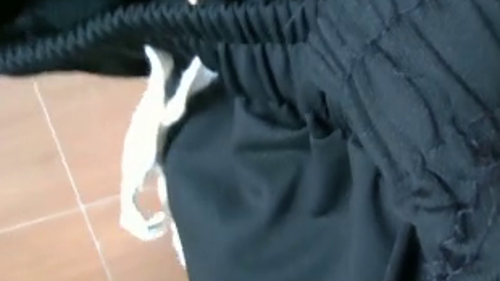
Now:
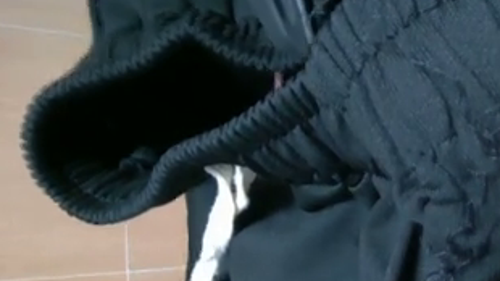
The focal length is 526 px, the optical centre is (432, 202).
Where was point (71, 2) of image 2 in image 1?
out of view
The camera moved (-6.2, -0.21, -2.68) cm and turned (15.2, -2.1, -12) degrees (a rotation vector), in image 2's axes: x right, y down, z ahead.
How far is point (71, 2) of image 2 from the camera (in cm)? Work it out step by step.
In image 1: out of view, so can't triangulate
Estimated depth ≈ 156.1 cm
